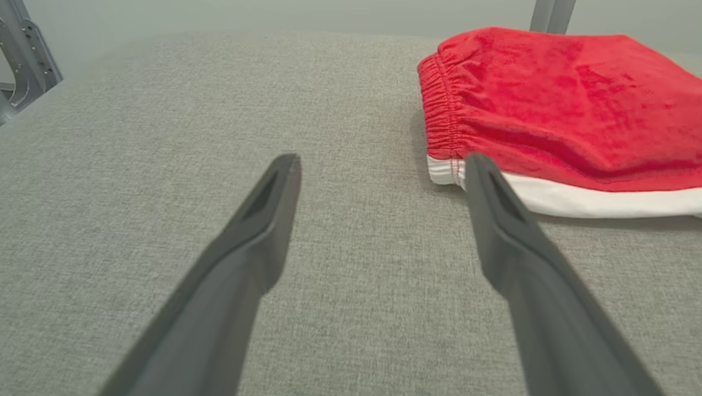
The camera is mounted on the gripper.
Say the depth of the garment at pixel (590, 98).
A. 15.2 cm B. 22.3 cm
B.
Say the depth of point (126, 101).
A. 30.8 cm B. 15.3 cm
A.
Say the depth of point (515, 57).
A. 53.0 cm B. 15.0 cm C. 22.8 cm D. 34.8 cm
C.
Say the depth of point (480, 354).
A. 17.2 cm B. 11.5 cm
A.
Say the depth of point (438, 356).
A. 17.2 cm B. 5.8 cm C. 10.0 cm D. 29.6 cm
A.
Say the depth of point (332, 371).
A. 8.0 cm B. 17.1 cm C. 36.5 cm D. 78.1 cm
B.
